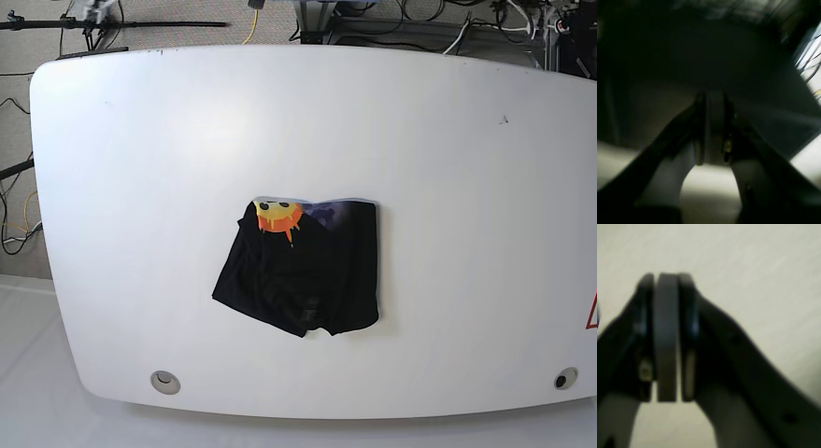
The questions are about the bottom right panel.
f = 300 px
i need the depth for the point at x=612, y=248 25.9 cm
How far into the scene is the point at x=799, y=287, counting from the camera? 33.9 cm
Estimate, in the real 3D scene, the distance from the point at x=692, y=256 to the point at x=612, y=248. 7.5 cm
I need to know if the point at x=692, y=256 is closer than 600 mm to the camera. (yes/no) Yes
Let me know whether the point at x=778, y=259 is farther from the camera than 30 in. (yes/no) No
